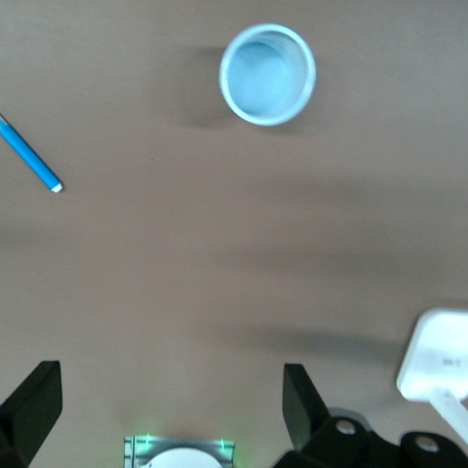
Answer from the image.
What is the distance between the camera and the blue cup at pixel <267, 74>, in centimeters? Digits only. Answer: 44.5
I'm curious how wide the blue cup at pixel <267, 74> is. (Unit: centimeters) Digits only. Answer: 9.5
